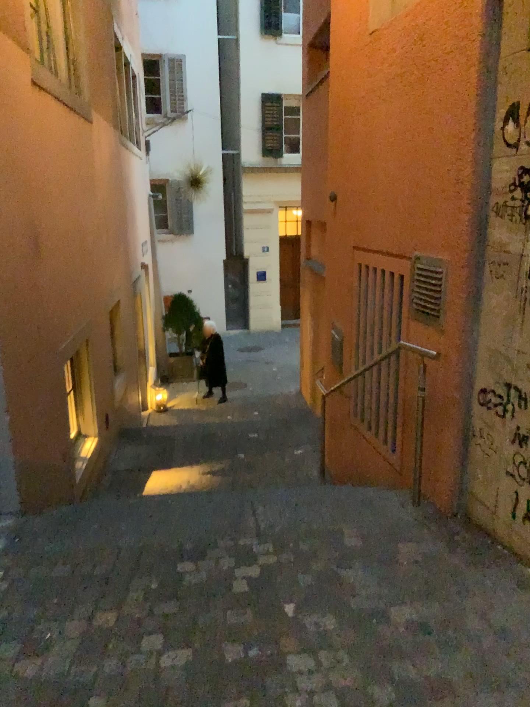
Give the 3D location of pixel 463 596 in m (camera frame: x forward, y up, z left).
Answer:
(2.33, -0.99, -0.79)

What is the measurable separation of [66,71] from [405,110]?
9.40 ft

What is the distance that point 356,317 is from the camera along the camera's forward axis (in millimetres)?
4250

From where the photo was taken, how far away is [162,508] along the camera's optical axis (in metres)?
3.26

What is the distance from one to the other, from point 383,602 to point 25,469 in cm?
201

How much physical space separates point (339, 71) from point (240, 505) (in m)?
3.14

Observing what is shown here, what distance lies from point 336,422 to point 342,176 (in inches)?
74.4

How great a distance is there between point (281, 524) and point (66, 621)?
1.14m

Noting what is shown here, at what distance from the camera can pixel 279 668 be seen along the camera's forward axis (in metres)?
1.95

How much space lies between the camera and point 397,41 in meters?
3.29

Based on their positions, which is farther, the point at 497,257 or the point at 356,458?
the point at 356,458

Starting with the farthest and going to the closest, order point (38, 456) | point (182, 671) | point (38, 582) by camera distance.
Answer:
point (38, 456)
point (38, 582)
point (182, 671)

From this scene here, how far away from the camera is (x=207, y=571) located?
2576 mm

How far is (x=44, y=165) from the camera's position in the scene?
155 inches

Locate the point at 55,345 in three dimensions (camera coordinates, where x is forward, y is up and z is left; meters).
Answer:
(3.87, 0.00, 1.37)

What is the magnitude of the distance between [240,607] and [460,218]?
198 centimetres

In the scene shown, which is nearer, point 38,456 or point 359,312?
point 38,456

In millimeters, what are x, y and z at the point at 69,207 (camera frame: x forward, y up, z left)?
(4449, 1048, 1474)

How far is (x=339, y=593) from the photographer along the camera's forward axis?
2.37 metres

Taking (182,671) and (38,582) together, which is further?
(38,582)

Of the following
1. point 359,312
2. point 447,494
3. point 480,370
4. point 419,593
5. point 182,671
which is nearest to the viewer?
point 182,671

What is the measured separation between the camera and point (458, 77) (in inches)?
106

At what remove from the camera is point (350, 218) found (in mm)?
4297
